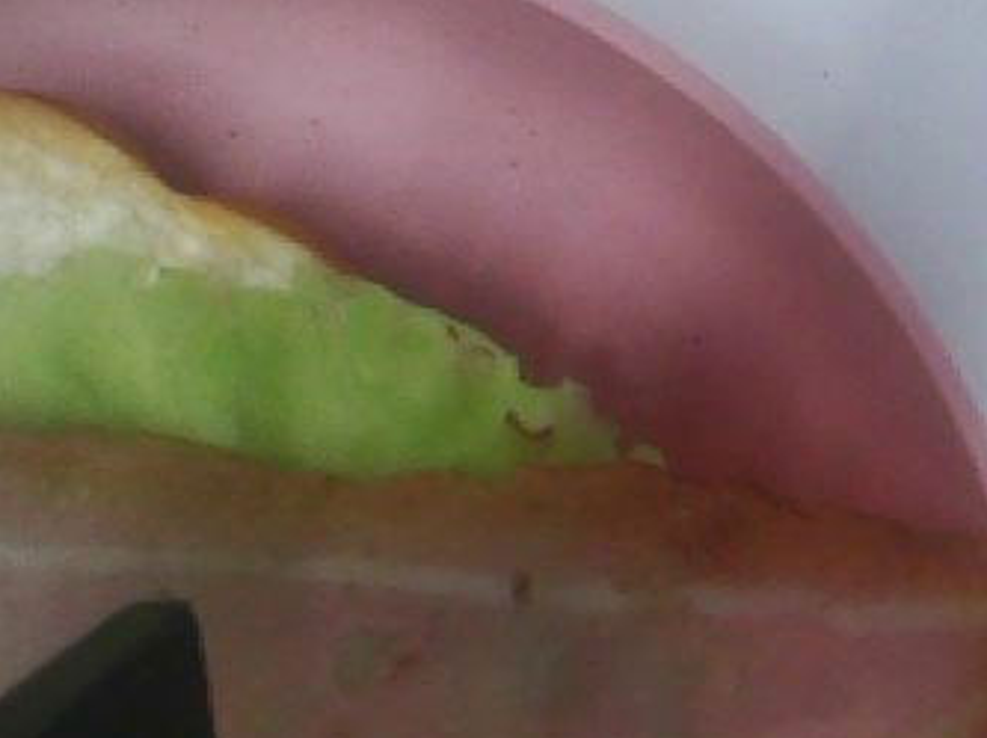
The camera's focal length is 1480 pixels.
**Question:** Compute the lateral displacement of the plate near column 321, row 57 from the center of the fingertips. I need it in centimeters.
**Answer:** Left: 4.2 centimeters.

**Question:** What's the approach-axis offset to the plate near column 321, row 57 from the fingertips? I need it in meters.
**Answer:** 0.068 meters.

